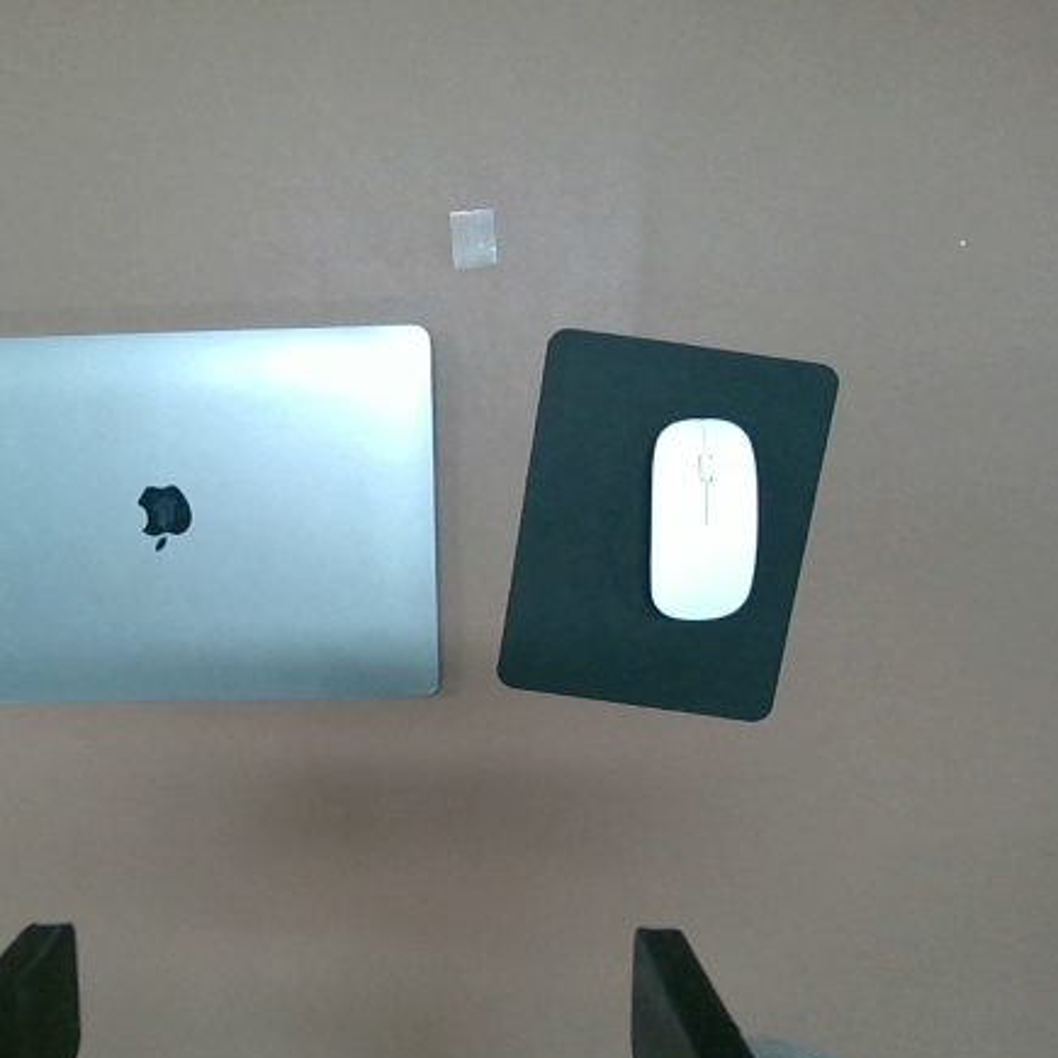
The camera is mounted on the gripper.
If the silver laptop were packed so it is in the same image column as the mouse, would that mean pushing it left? No.
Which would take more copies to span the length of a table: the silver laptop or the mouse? The mouse.
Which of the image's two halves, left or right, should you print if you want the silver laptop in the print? Left.
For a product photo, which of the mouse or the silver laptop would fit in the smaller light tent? The mouse.
